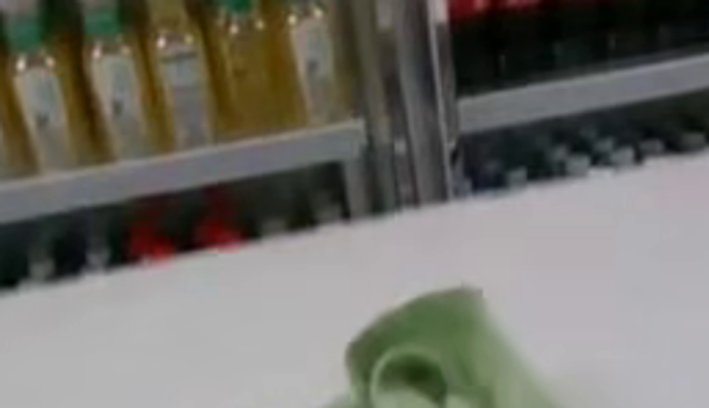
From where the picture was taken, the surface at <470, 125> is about 1106 millimetres away.
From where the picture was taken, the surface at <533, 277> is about 444 millimetres away.
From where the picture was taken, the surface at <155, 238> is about 1141 millimetres away.
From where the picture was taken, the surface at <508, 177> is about 1278 millimetres away.
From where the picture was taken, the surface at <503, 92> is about 1096 millimetres away.
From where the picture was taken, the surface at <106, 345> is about 434 millimetres away.
